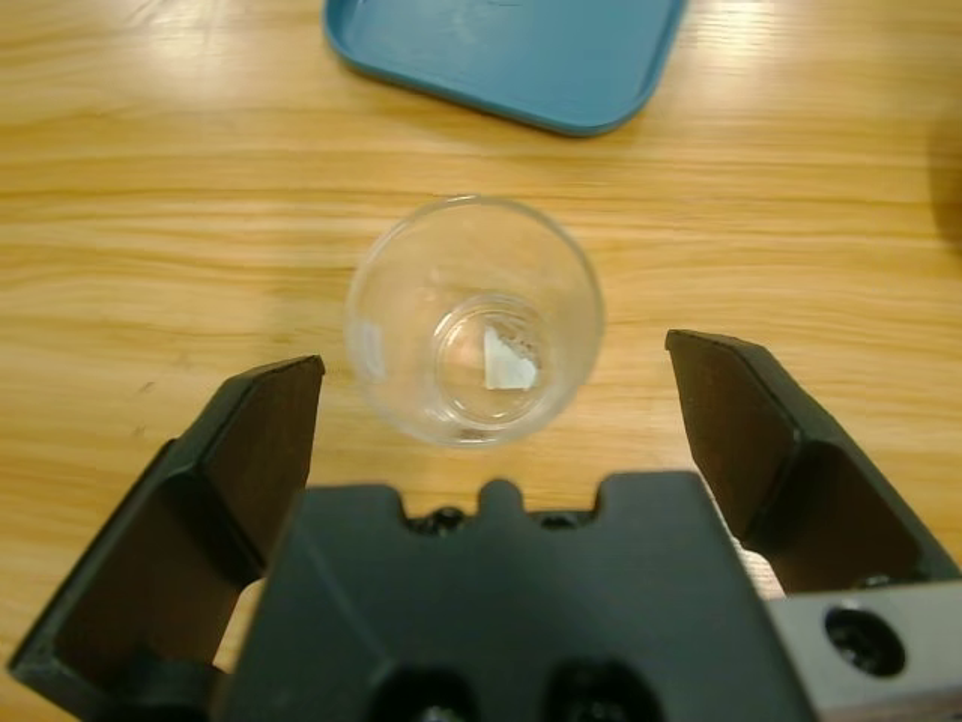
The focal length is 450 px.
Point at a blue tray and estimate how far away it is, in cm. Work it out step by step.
Position in the image: (565, 66)
Edge pixels: (353, 67), (662, 67)
Span in the image = 662 - 353 = 309 px
Actual span ≈ 14.6 cm
Distance = focal length · actual span / span in the image = 450 · 14.6 / 309 = 21.3 cm
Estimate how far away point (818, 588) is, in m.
0.073
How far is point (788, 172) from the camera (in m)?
0.203
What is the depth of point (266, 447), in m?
0.090
